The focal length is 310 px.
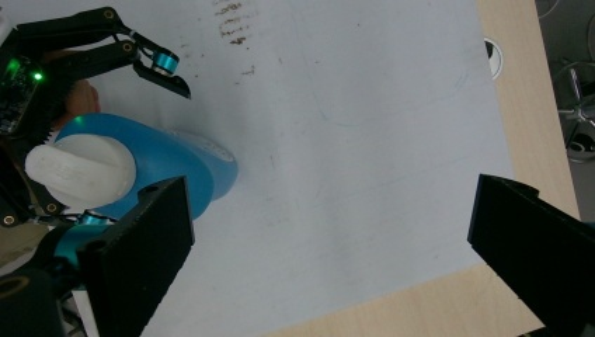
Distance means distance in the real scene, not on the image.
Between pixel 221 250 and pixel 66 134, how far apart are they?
205 mm

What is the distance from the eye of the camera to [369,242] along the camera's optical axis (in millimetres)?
341

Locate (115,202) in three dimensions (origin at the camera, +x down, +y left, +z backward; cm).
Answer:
(1.8, 9.5, -15.9)

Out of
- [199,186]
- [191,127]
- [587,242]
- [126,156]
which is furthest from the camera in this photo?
[191,127]

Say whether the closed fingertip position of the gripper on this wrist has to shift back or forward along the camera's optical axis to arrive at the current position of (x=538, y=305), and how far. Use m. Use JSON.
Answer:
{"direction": "back", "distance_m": 0.039}

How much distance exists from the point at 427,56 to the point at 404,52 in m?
0.026

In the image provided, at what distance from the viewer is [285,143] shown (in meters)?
0.327

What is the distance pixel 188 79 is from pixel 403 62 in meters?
0.231

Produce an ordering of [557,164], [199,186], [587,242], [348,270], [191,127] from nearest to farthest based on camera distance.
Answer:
[587,242] → [199,186] → [191,127] → [348,270] → [557,164]

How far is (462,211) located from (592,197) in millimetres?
1044

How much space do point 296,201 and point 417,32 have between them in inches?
8.95

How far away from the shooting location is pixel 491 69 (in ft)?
1.187

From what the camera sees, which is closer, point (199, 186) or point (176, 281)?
point (199, 186)

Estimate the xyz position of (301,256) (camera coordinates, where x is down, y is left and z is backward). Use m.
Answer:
(0.097, -0.004, -0.335)

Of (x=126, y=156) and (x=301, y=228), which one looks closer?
(x=126, y=156)

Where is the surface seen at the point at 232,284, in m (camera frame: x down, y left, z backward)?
(0.126, 0.070, -0.331)

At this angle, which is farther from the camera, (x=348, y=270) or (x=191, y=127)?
(x=348, y=270)

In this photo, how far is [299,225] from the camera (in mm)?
333

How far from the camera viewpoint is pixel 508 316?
14.79 inches

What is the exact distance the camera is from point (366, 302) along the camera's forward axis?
355mm

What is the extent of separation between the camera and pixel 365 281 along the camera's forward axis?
34.4 centimetres

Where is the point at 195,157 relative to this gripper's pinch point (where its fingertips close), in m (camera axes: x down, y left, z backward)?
(-0.012, 0.068, -0.065)

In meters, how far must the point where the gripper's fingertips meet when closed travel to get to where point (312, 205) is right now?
0.224

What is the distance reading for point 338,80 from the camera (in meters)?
0.328

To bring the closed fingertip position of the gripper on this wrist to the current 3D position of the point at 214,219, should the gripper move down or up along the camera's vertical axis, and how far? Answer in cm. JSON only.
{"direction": "down", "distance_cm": 4.9}

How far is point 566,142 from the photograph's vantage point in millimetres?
954

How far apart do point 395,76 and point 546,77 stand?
201 millimetres
